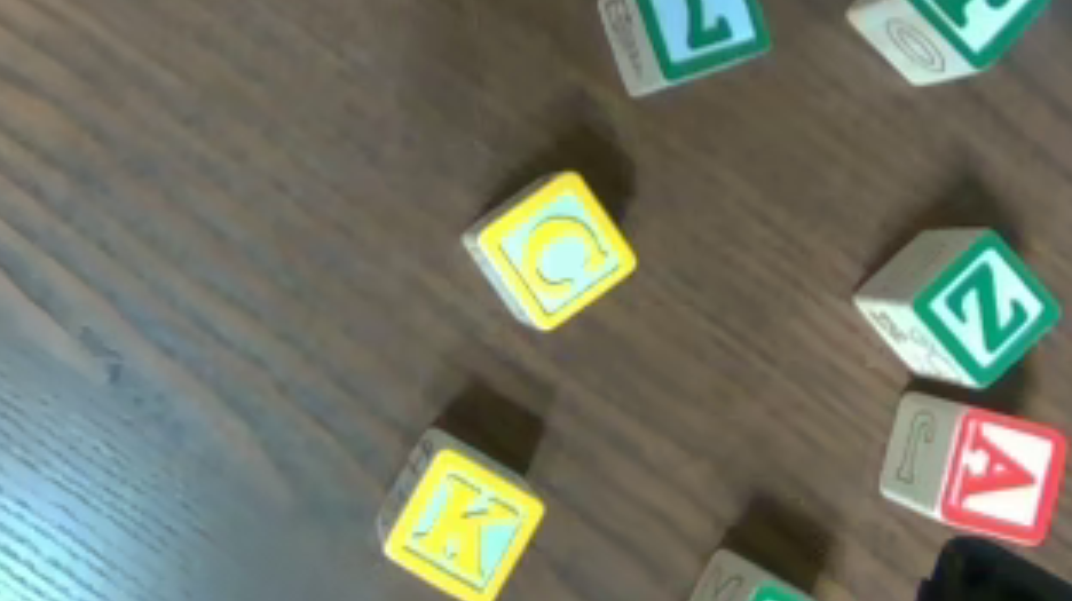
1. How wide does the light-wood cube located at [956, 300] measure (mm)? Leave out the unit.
39
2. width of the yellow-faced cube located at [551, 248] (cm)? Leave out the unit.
3.2
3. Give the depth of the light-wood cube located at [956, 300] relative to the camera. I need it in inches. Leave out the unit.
11.1
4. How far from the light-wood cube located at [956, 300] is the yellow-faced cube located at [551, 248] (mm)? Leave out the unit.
105
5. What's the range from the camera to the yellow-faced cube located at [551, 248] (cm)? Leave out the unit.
27.5
